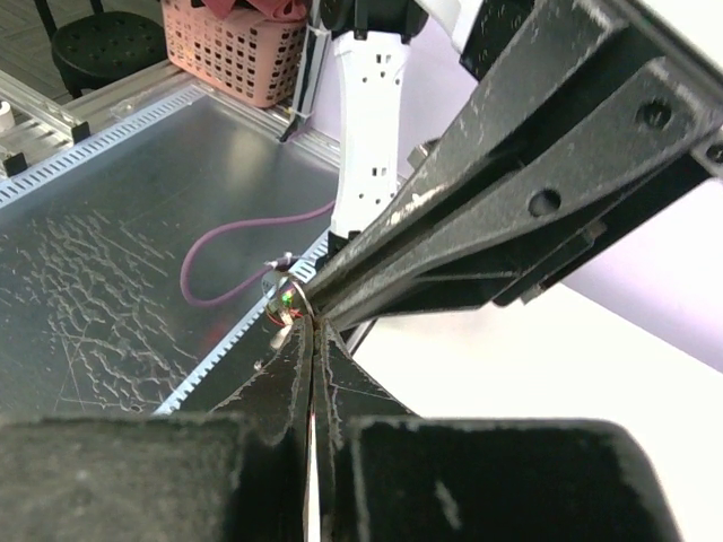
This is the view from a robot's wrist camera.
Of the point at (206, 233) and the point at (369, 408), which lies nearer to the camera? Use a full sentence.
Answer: The nearer to the camera, of the point at (206, 233) and the point at (369, 408), is the point at (369, 408).
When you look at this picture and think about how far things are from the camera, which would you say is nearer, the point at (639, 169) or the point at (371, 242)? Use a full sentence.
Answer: Between the point at (639, 169) and the point at (371, 242), the one that comes first in depth is the point at (639, 169).
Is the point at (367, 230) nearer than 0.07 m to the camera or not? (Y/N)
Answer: N
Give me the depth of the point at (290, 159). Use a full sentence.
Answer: From the lens, the point at (290, 159) is about 0.793 m away.
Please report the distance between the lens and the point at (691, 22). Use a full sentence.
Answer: The distance from the camera to the point at (691, 22) is 0.132 m.
